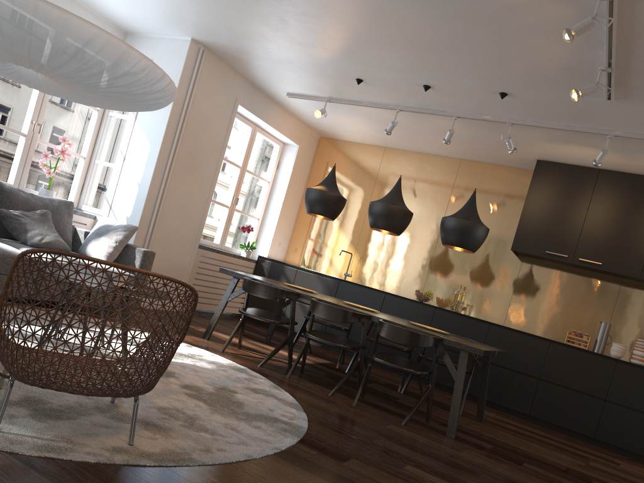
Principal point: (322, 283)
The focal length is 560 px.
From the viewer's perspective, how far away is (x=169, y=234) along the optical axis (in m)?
6.00

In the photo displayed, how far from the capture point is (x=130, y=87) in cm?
277

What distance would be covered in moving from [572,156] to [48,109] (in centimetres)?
5165

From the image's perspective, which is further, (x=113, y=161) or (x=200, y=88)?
(x=113, y=161)

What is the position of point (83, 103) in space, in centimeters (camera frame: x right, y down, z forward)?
(-140, -105, 325)

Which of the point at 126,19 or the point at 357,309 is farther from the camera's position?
the point at 126,19

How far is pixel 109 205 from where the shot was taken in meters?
5.81

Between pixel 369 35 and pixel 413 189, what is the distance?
3163 mm

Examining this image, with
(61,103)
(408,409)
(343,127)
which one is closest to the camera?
(408,409)

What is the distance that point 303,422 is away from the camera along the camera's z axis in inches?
129

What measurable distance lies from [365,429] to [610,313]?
3927 millimetres

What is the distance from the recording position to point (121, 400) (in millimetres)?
2730

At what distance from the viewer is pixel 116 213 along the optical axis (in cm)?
576

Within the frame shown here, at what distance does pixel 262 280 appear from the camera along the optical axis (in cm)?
503

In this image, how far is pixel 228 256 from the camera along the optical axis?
22.9 ft

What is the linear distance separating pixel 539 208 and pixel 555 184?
306 mm

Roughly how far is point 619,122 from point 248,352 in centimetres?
376

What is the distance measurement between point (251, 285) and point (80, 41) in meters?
2.52

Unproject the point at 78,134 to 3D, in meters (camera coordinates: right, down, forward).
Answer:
(-21.68, -13.30, 49.61)

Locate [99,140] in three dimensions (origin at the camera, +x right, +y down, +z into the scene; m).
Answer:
(-2.41, -1.54, 6.00)

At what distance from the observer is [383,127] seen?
22.1 feet

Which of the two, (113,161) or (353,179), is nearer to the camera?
(353,179)

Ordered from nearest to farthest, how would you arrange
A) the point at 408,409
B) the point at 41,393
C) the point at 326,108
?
the point at 41,393, the point at 408,409, the point at 326,108
